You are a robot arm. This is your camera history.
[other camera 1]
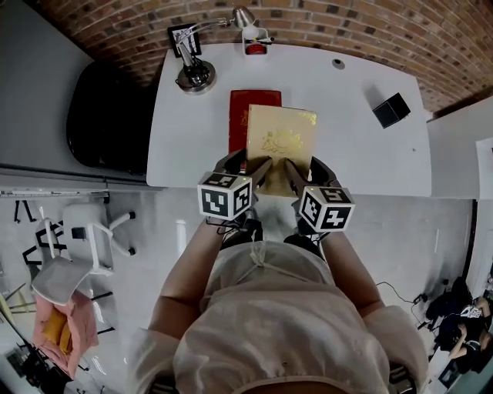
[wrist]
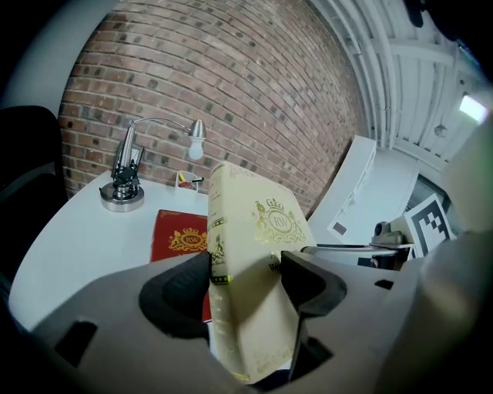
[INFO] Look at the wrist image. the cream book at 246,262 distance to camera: 8 centimeters
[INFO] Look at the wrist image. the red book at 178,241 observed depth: 22 centimeters
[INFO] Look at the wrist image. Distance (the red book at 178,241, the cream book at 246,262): 21 centimeters
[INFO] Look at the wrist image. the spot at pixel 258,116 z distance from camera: 52 centimeters
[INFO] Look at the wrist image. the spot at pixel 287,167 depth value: 79 centimeters
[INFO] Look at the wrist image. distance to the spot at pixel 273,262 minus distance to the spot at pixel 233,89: -31 centimeters
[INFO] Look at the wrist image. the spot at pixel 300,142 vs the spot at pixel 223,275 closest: the spot at pixel 223,275
